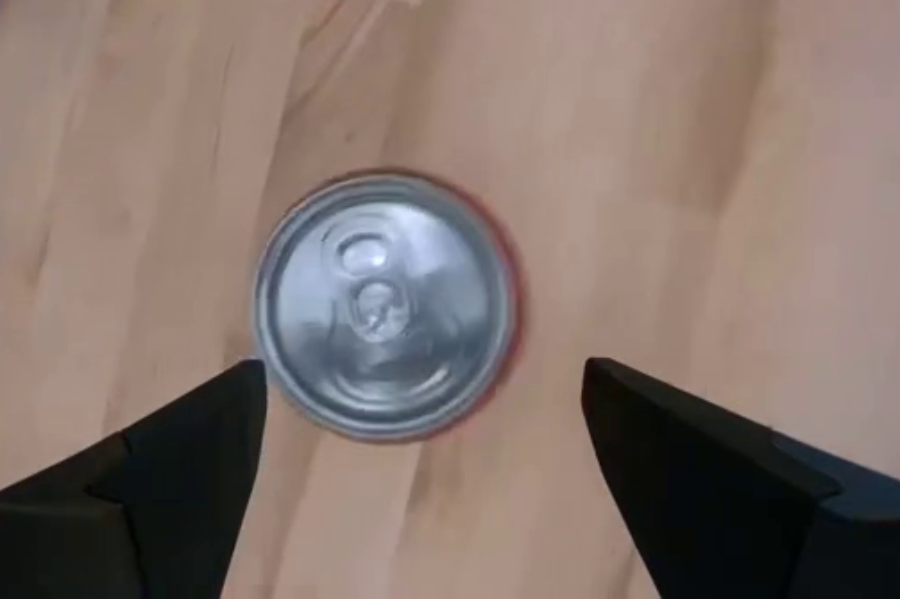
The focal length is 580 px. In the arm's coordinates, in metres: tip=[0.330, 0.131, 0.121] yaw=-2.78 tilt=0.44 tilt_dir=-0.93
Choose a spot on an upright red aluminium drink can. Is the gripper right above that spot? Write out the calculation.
Upright red aluminium drink can: pixel (385, 306)
Where the gripper would land: (444, 345)
Gap right in the picture ~ -0.023 m
Gap up in the picture ~ 0.015 m
Picture right, in the arm's axes = (cos(yaw), sin(yaw)) = (cos(-2.78), sin(-2.78)) = (-0.935, -0.354)
Picture up, in the arm's axes = (-sin(yaw), cos(yaw)) = (0.354, -0.935)
Move = gap right * picture right + gap up * picture up = -0.023 * (-0.935, -0.354) + 0.015 * (0.354, -0.935) = (0.027, -0.006) m
New position = tip + move = (0.330, 0.131) + (0.027, -0.006) = (0.357, 0.125) m
Distance to move = sqrt(0.027**2 + (-0.006)**2) = 0.028 m
Lined up (within 0.02 m)? 0.028 >= 0.02, so no
